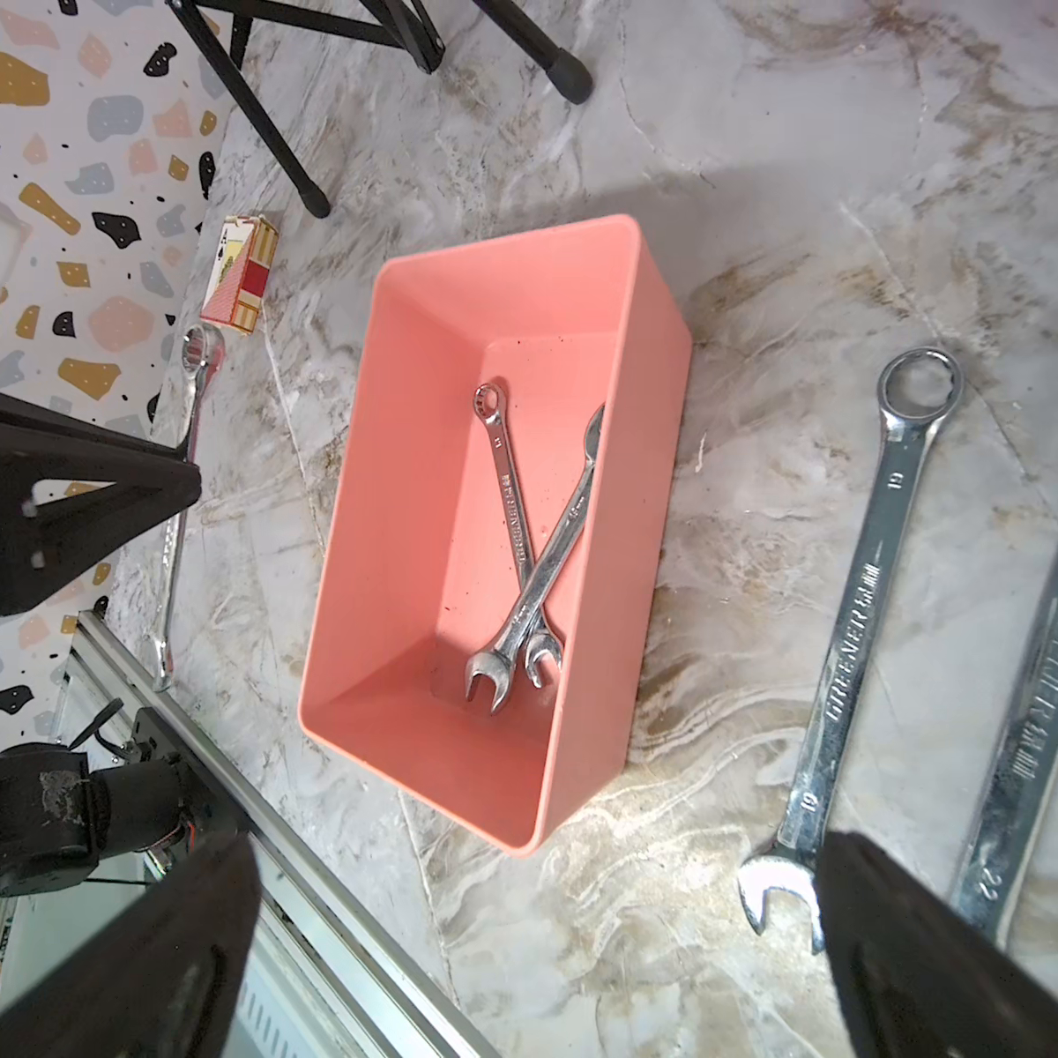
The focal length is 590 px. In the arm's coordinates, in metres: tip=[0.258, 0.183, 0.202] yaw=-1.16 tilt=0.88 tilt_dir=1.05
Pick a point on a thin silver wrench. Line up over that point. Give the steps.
Thin silver wrench: at (543, 648)
Spot straight below the gripper: (804, 742)
Gap right in the picture ≈ -0.127 m
Gap up in the picture ≈ 0.036 m
Picture right, in the arm's axes = (cos(yaw), sin(yaw)) = (cos(-1.16), sin(-1.16)) = (0.399, -0.917)
Picture up, in the arm's axes = (-sin(yaw), cos(yaw)) = (0.917, 0.399)
Move = gap right × picture right + gap up × picture up = -0.127 × (0.399, -0.917) + 0.036 × (0.917, 0.399) = (-0.018, 0.131) m
Goal = tip + move = (0.258, 0.183) + (-0.018, 0.131) = (0.240, 0.314) m
Length of the move = √((-0.018)² + 0.131²) = 0.132 m
Lined up before moving (within 0.02 m)? 0.132 ≥ 0.02, so no
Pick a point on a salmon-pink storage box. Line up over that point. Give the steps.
Salmon-pink storage box: at (543, 314)
Spot straight below the gripper: (804, 742)
Gap right in the picture ≈ -0.110 m
Gap up in the picture ≈ 0.199 m
Picture right, in the arm's axes = (cos(yaw), sin(yaw)) = (cos(-1.16), sin(-1.16)) = (0.399, -0.917)
Picture up, in the arm's axes = (-sin(yaw), cos(yaw)) = (0.917, 0.399)
Move = gap right × picture right + gap up × picture up = -0.110 × (0.399, -0.917) + 0.199 × (0.917, 0.399) = (0.139, 0.180) m
Goal = tip + move = (0.258, 0.183) + (0.139, 0.180) = (0.397, 0.363) m
Length of the move = √(0.139² + 0.180²) = 0.227 m
Lined up before moving (within 0.02 m)? 0.227 ≥ 0.02, so no
